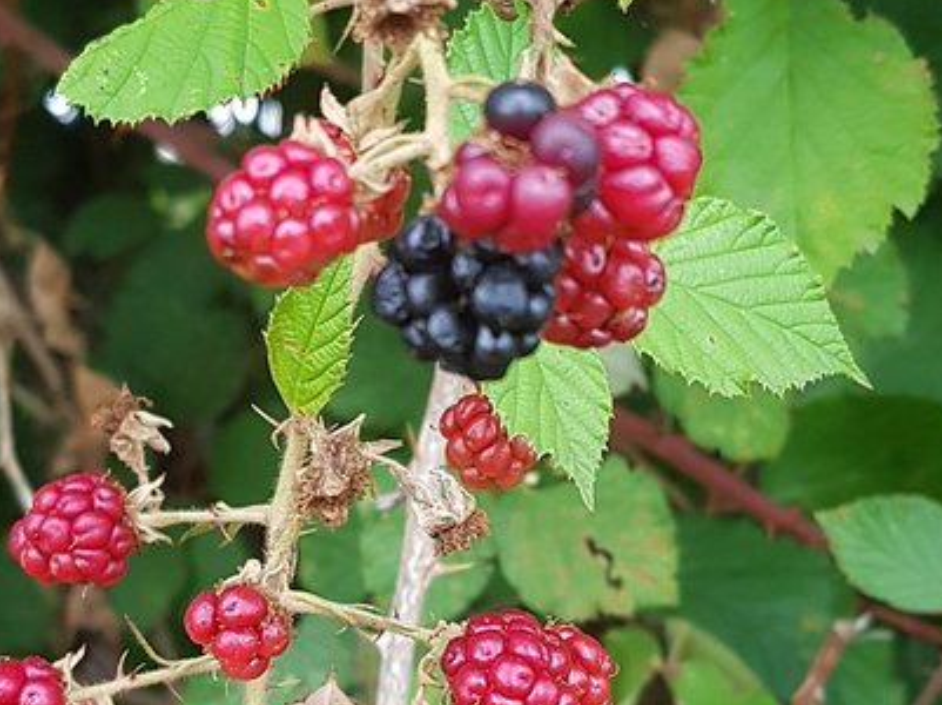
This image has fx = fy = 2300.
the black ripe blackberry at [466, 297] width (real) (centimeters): 1.6
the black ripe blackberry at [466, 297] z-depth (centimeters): 20.6
